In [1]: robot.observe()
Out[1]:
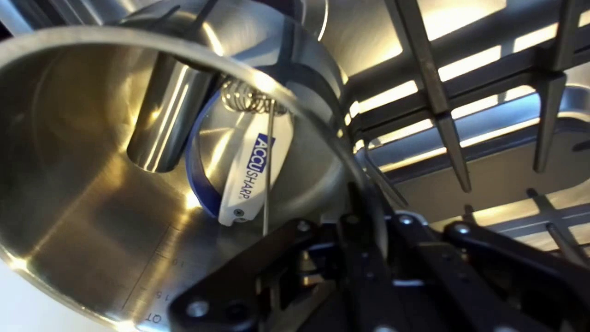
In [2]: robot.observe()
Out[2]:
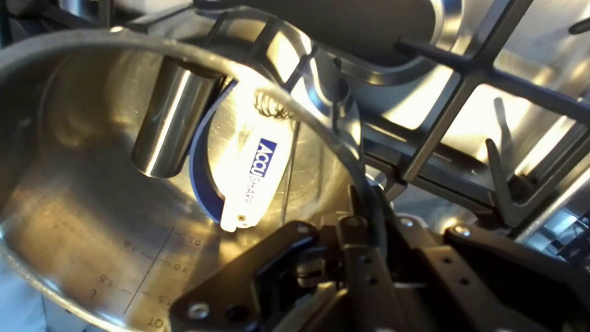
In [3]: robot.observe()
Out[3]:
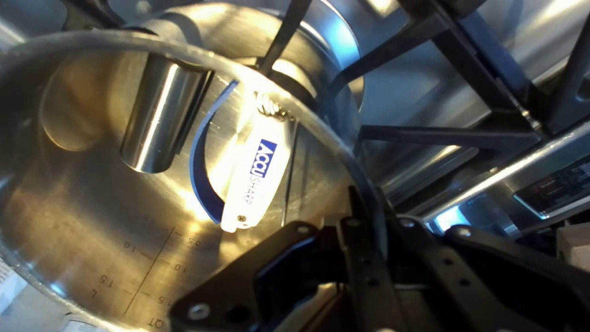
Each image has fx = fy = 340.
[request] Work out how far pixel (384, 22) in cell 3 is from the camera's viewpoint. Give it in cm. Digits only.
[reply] 24.2
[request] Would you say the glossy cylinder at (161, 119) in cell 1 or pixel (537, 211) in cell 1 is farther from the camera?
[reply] pixel (537, 211) in cell 1
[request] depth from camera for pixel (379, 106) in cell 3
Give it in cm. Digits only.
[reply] 28.5
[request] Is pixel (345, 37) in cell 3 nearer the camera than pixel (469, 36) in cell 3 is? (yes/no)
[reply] no
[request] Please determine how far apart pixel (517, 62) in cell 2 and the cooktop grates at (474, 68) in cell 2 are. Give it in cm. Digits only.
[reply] 7.0
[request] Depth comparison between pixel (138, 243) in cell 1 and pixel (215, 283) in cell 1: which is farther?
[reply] pixel (138, 243) in cell 1
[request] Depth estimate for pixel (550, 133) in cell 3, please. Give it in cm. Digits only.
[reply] 21.2
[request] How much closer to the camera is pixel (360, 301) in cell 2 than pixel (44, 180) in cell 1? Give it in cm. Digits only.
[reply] 9.3
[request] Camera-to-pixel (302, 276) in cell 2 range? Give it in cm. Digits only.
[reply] 12.3
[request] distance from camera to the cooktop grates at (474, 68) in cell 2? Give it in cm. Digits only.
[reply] 24.3
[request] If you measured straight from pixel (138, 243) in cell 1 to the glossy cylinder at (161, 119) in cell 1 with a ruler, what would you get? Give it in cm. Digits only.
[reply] 7.9
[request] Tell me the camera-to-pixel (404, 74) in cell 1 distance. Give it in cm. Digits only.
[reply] 30.8
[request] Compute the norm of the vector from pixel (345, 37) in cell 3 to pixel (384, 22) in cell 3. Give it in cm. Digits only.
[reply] 2.9
